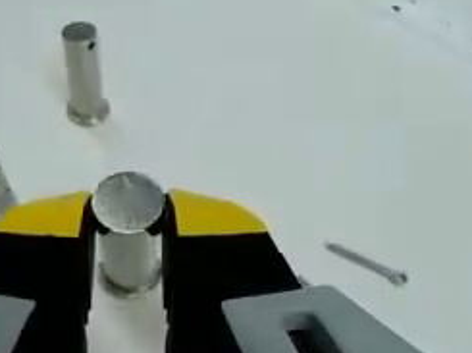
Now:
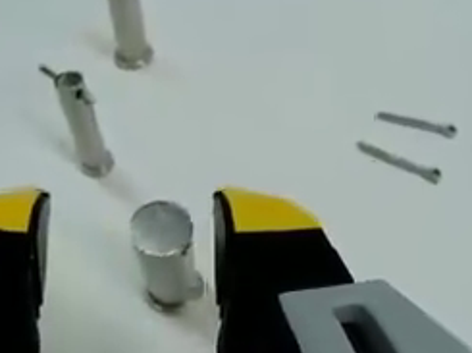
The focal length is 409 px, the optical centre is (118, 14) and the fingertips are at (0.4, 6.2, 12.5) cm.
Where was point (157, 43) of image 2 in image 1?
[113, 100]
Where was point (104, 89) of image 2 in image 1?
[49, 146]
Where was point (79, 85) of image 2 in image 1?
out of view
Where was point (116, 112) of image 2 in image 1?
[57, 170]
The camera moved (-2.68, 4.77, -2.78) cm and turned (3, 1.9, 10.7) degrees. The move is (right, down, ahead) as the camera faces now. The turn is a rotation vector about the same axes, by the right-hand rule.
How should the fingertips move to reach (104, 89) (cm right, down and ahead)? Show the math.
Match in image 1: (49, 146)
Lens distortion: small
Without the rotation = (49, 146) rotated by (-3, -1.9, -10.7) degrees = (62, 183)
Parallax in y = 183 - 89 = 94 px
Pixels from centre = 183 - 14 = 169 px
Depth = (focal length * move down - pixels from centre * move ahead) / parallax = (409 * 4.77 - 169 * (-2.78)) / 94 = (1950.93 - (-469.82)) / 94 = 2420.75 / 94 = 25.8 cm
Right of the camera = (x - centre x) * depth / focal length = (104 - 118) * 25.8 / 409 = -0.9 cm
Down from the camera = (y - centre y) * depth / focal length = (89 - 14) * 25.8 / 409 = 4.7 cm
From the fingertips = (right, down, depth) - fingertips = (-0.9, 4.7, 25.8) - (0.4, 6.2, 12.5) = (-1.3, -1.5, 13.3) cm
Between the fingers? no
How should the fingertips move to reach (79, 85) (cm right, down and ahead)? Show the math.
Match in image 1: out of view, so can't triangulate
Estimated depth: about 17.4 cm
Right of the camera = (x - centre x) * depth / focal length = (79 - 118) * 17.4 / 409 = -1.7 cm
Down from the camera = (y - centre y) * depth / focal length = (85 - 14) * 17.4 / 409 = 3.0 cm
From the fingertips = (right, down, depth) - fingertips = (-1.7, 3.0, 17.4) - (0.4, 6.2, 12.5) = (-2.1, -3.2, 4.9) cm
Between the fingers? no
